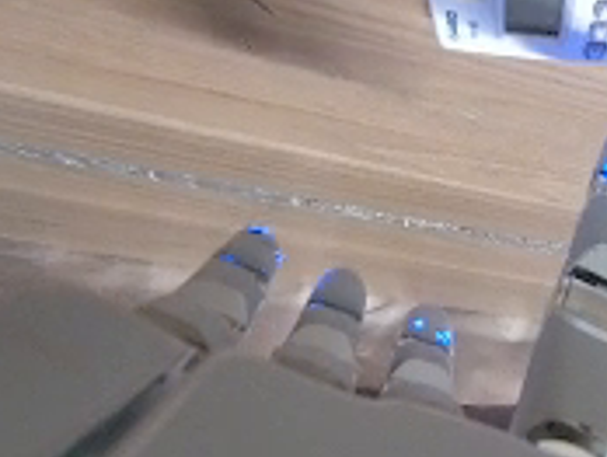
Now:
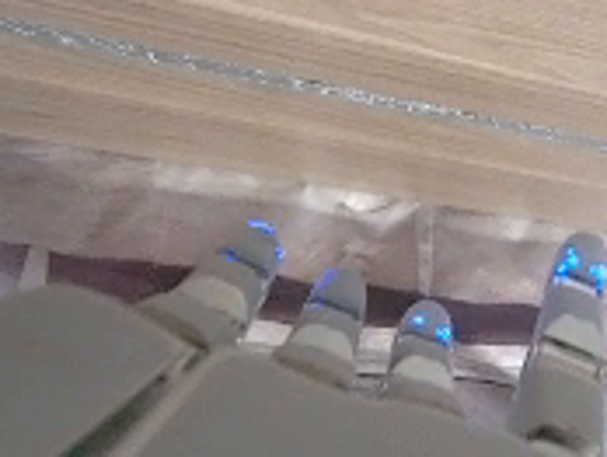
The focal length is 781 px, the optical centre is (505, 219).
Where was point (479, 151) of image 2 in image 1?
[477, 260]
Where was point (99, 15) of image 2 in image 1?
[101, 141]
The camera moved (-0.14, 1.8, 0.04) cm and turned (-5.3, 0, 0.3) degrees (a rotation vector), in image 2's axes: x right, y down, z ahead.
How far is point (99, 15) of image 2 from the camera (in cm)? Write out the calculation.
Match in image 1: (101, 141)
Lens distortion: small, but non-square pixels can throw off triangulation
Depth ≈ 31.7 cm
